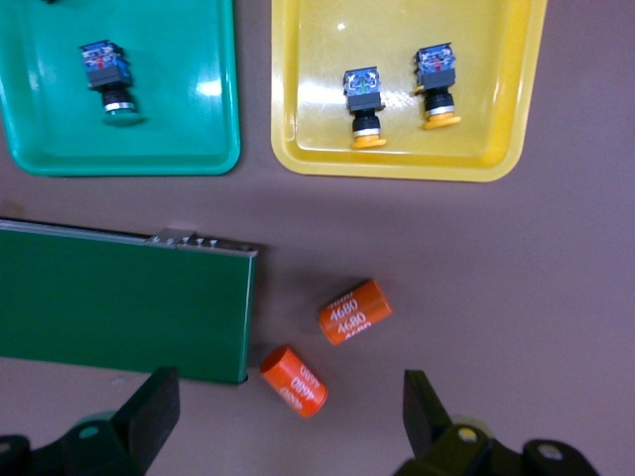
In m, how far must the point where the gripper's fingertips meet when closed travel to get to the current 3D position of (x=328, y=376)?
0.360

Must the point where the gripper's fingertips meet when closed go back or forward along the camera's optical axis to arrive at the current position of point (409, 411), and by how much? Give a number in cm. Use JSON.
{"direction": "back", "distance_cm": 2.5}

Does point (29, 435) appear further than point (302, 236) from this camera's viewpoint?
Yes

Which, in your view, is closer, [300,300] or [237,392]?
[300,300]

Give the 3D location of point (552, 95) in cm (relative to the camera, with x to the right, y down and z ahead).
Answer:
(25.1, -15.6, 41.2)

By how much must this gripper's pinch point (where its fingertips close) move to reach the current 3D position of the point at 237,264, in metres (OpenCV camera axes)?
(-0.074, -0.034, 0.234)

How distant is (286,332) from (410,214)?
0.699 ft

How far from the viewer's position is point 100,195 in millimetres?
450

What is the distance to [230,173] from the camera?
440 mm

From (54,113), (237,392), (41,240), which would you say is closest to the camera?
(41,240)

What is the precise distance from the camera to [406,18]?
39.7 centimetres

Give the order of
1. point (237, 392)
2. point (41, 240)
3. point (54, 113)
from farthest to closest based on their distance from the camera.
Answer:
point (237, 392) > point (54, 113) > point (41, 240)

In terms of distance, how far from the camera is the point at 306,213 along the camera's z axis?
17.70 inches

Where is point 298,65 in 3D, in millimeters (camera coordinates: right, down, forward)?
(-23, -186, 409)

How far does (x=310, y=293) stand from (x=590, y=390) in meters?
0.391

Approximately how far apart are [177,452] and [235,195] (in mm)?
377

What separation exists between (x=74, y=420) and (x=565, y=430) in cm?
67.1

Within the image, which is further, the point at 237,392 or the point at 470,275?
the point at 237,392

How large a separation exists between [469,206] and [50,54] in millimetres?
495

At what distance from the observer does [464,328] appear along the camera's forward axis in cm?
48.1

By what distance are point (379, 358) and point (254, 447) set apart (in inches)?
8.66

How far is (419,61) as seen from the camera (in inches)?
15.36

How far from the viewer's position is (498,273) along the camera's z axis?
1.515ft

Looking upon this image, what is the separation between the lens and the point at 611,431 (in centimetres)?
51.3

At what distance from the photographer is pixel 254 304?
0.480 meters

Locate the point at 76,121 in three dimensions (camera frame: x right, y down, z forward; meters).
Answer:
(-0.275, -0.134, 0.429)

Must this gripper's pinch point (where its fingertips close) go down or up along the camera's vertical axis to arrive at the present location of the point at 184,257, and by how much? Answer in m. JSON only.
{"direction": "up", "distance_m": 0.042}
